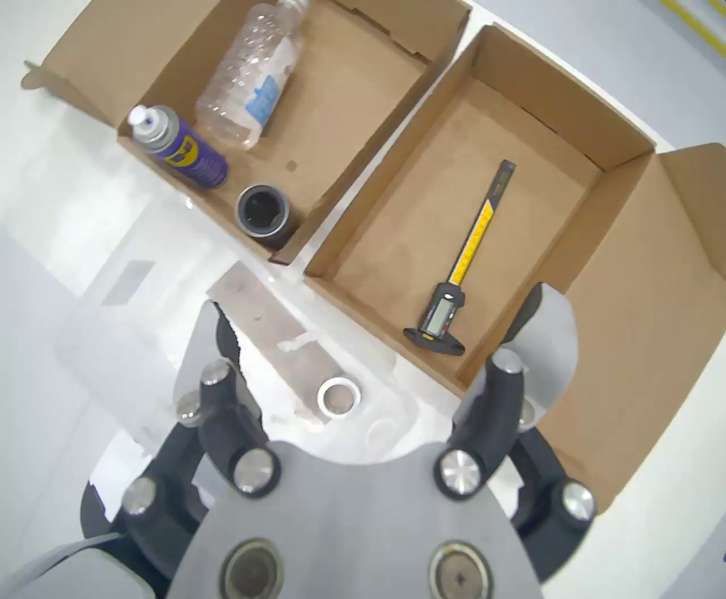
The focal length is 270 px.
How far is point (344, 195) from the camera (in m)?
0.317
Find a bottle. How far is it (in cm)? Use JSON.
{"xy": [251, 74], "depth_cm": 26.1}
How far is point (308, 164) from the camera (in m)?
0.316
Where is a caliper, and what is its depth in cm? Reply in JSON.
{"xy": [472, 250], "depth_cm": 30.8}
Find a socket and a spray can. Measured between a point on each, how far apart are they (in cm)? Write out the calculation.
Socket: pixel (263, 215), depth ≈ 26.3 cm
Spray can: pixel (182, 150), depth ≈ 24.4 cm
Gap in the image plane ≈ 9.1 cm
Depth gap = 26.3 − 24.4 = 1.9 cm
Distance = √(gap in the image plane² + depth gap²) = √(9.1² + 1.9²) = 9.3 cm
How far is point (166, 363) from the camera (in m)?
0.326
